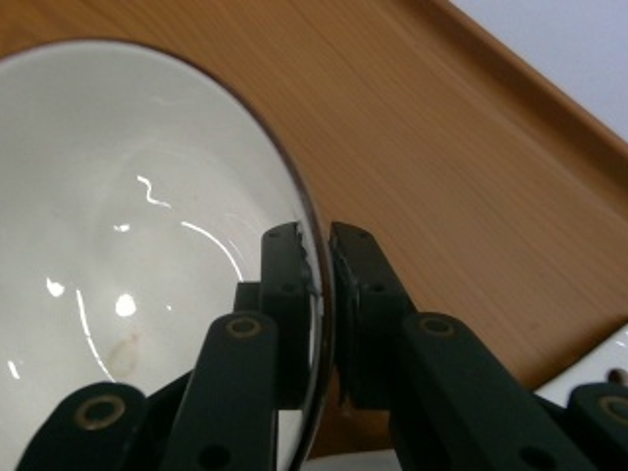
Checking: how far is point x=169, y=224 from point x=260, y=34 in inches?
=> 3.1
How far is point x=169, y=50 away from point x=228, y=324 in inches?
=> 5.3
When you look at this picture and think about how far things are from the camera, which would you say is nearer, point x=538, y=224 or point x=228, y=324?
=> point x=228, y=324
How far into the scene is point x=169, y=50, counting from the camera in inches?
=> 6.4
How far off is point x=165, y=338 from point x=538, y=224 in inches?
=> 4.9
